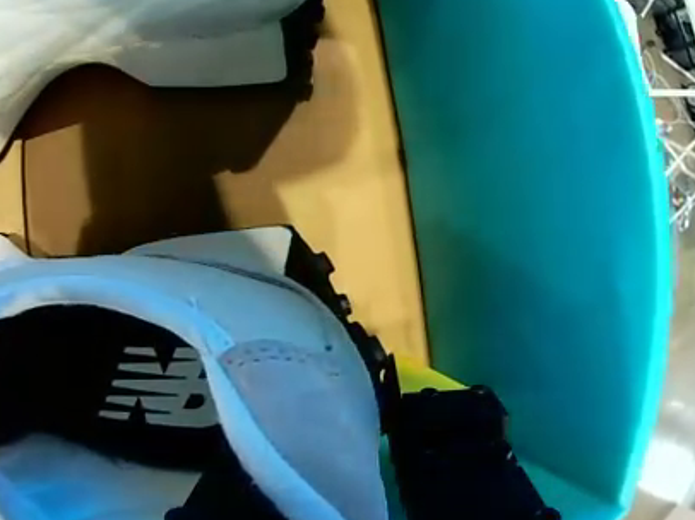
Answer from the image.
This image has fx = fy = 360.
estimated 3D distance, point (487, 149) to the shoe at (274, 370) - 10 cm
farther from viewpoint point (237, 472) vs point (332, 137) - point (332, 137)
the shoe at (274, 370) depth estimate - 7 cm
